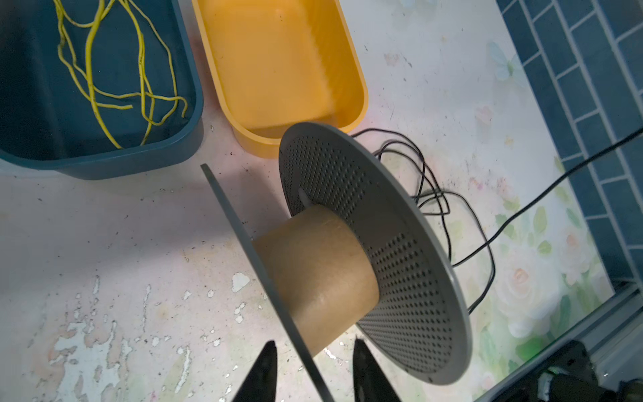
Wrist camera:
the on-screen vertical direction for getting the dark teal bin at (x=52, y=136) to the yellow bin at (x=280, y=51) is up
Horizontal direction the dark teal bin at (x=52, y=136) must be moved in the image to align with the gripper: right.
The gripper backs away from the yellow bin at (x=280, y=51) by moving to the right.
